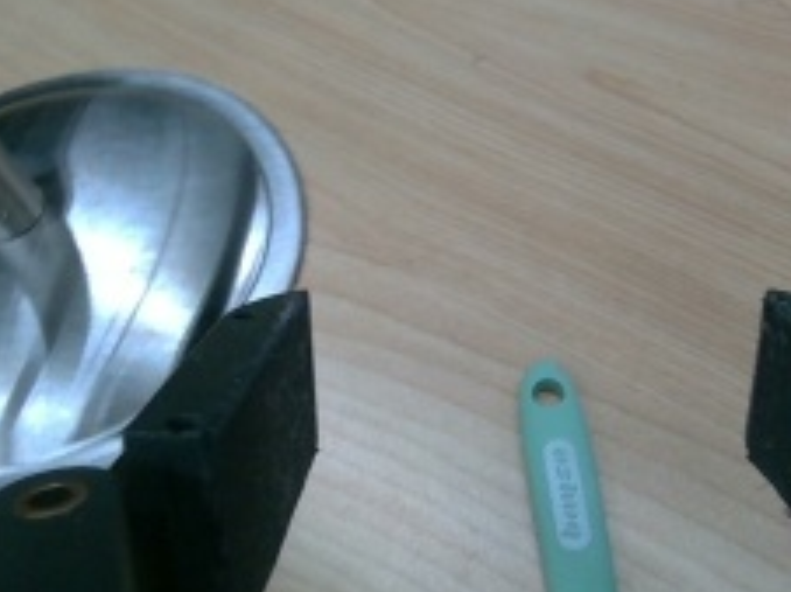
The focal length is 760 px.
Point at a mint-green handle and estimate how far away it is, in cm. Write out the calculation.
Pixel: (561, 474)
Edge pixels: (541, 544), (607, 533)
Apparent size = √((607 − 541)² + (544 − 533)²) = 67 px
Physical size ≈ 1.4 cm
Distance = focal length × physical size ÷ apparent size = 760 × 1.4 ÷ 67 = 15.9 cm
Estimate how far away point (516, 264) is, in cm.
20.6
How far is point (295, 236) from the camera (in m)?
0.211
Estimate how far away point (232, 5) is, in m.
0.270
